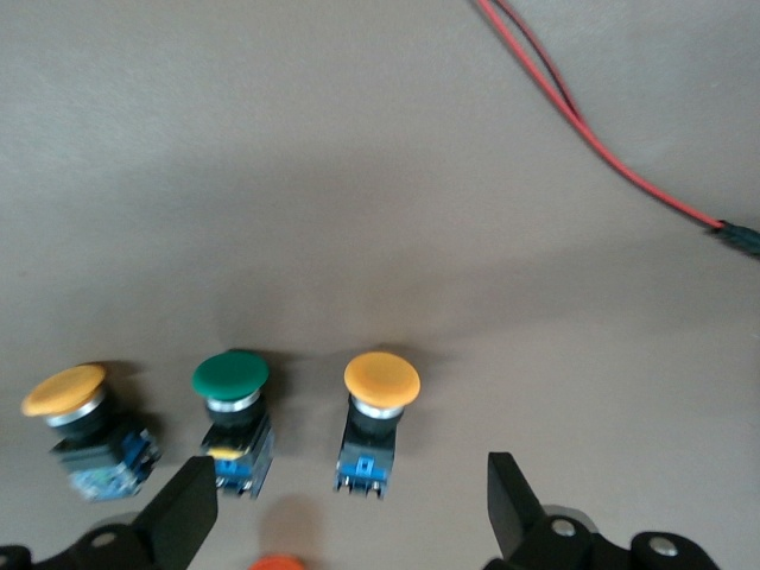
**Question:** right or left: which way should the green-capped button located at x=233, y=374 be moved, in this photo, to come into line with the gripper?
**Answer:** right

**Question:** Given the green-capped button located at x=233, y=374, is the yellow-capped button located at x=381, y=379 left or right of it in the image?
**Answer:** right

